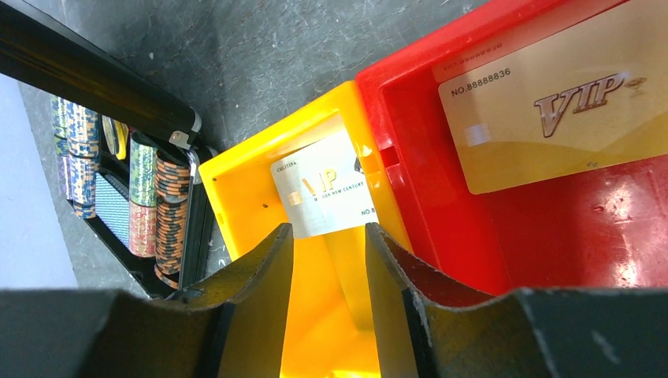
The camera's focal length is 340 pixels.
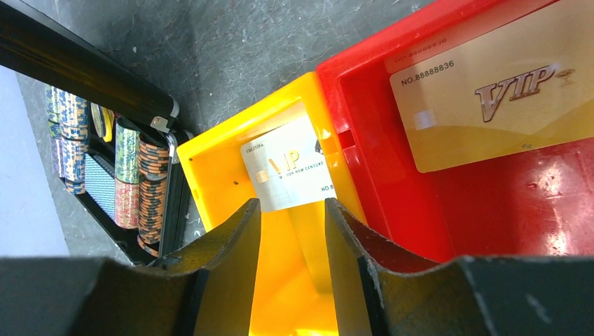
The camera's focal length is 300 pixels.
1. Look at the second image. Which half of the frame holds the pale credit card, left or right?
Right.
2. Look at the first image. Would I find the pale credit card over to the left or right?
Right.
